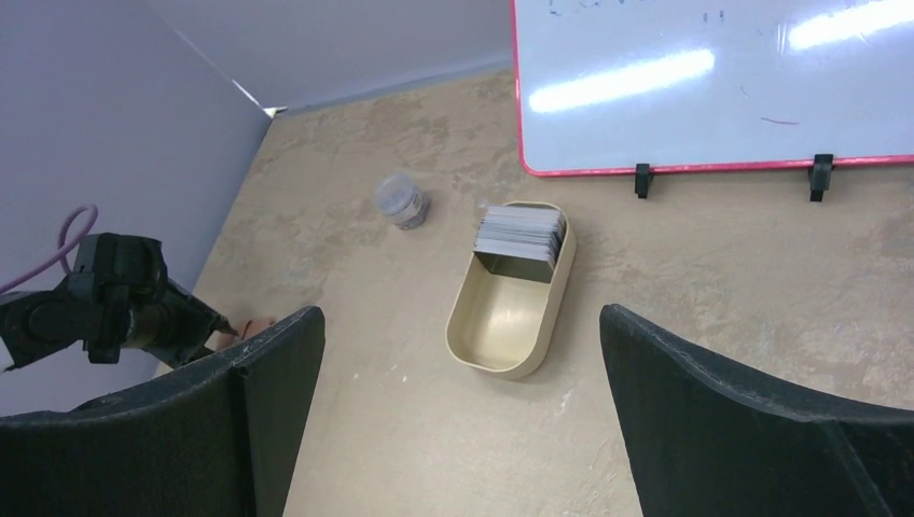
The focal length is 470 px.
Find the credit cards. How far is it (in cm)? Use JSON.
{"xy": [521, 232], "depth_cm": 47.8}
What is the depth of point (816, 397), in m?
0.075
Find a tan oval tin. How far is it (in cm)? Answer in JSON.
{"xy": [466, 336], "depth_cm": 51.0}
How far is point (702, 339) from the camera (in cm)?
41.5
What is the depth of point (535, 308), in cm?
49.5
